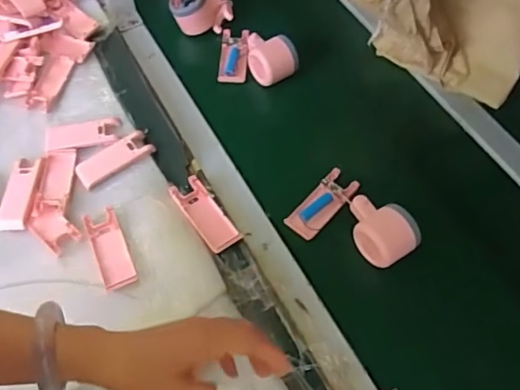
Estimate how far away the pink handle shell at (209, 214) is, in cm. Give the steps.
Opposite edges: (171, 185), (222, 251)
Physical size ≈ 10.3 cm
Apparent size = √((222 - 171)² + (251 - 185)²) = 83 px
Focal length ≈ 510 px
Depth = focal length · physical size / apparent size = 510 · 10.3 / 83 = 63.3 cm
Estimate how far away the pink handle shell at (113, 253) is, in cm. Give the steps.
Opposite edges: (106, 207), (133, 282)
Physical size ≈ 9.4 cm
Apparent size = √((133 - 106)² + (282 - 207)²) = 80 px
Depth = focal length · physical size / apparent size = 510 · 9.4 / 80 = 59.9 cm
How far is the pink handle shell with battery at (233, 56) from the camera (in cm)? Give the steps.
Opposite edges: (229, 28), (224, 82)
Physical size ≈ 8.1 cm
Apparent size = √((229 - 224)² + (82 - 28)²) = 54 px
Depth = focal length · physical size / apparent size = 510 · 8.1 / 54 = 76.5 cm
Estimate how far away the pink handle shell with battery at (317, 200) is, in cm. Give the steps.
Opposite edges: (356, 180), (302, 237)
Physical size ≈ 9.9 cm
Apparent size = √((356 - 302)² + (237 - 180)²) = 79 px
Depth = focal length · physical size / apparent size = 510 · 9.9 / 79 = 63.9 cm
